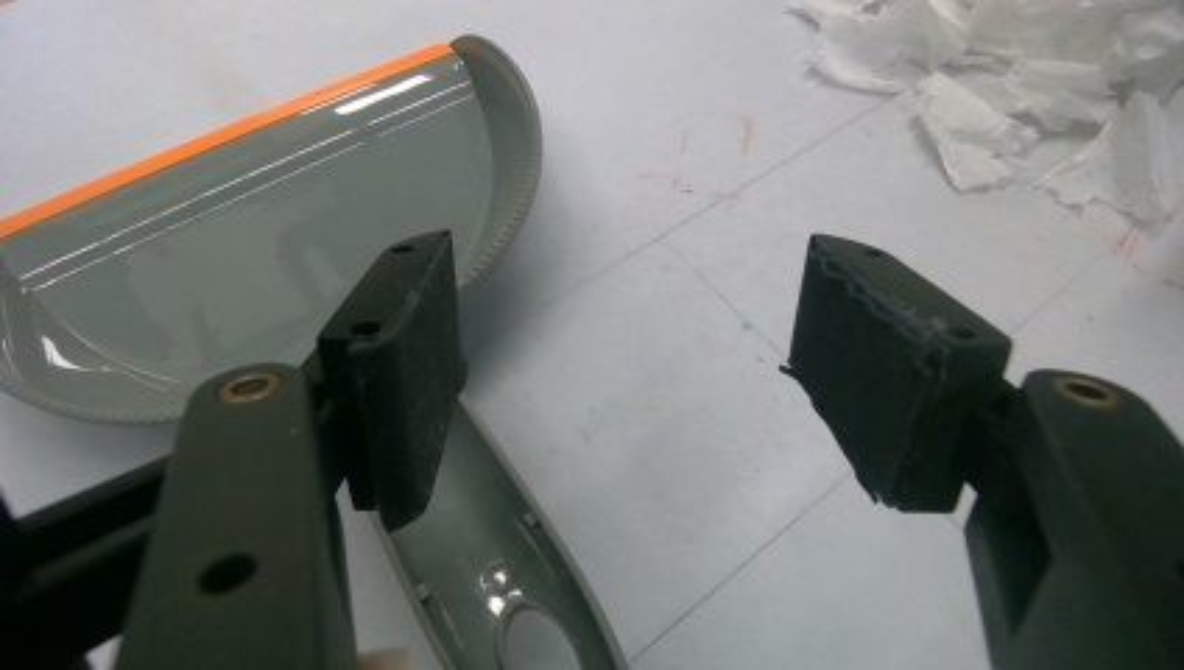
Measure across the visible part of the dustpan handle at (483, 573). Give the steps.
Actual span ≈ 2.9 cm
Opposite edges: (417, 616), (551, 530)
Span in the image = sqrt((551 - 417)^2 + (616 - 530)^2) = 159 px
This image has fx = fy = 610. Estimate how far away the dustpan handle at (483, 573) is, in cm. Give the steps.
Distance = focal length * actual span / span in the image = 610 * 2.9 / 159 = 11.1 cm
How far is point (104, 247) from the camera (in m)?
0.20
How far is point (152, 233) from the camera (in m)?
0.21
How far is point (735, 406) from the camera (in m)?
0.17
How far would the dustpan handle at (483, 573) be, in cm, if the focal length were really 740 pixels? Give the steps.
Distance = focal length * actual span / span in the image = 740 * 2.9 / 159 = 13.5 cm
